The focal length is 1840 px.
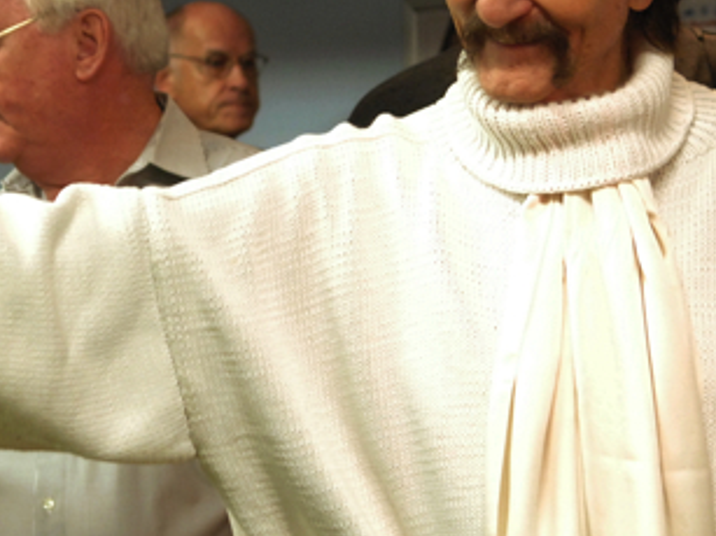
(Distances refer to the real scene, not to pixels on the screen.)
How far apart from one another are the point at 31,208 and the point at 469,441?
414mm

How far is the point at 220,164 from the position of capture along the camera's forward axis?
93.4 inches

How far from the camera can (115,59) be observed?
2.25m

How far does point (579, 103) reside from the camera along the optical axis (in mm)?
1604

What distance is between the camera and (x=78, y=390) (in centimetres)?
150

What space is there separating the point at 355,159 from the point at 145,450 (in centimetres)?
32

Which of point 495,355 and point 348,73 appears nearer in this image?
point 495,355

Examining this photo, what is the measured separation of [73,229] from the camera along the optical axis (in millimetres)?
1504

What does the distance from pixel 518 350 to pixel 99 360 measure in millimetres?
345

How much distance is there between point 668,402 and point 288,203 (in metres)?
0.36

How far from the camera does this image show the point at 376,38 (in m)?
4.74

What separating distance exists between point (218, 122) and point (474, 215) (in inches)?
116

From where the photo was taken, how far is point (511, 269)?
1.58 metres

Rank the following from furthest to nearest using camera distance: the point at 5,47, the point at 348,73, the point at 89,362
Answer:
the point at 348,73
the point at 5,47
the point at 89,362

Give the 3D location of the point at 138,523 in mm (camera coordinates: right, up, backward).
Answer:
(-247, -288, -2068)

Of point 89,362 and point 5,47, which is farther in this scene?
point 5,47

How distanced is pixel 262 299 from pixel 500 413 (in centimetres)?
22

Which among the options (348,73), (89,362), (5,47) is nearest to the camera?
(89,362)

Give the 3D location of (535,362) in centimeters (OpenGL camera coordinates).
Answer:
(14, -8, -152)

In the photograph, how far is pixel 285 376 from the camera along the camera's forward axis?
1.57 meters

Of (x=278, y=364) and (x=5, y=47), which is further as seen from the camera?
(x=5, y=47)

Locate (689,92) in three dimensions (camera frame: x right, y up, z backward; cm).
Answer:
(30, 16, -170)

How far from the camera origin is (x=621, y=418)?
1.54 m
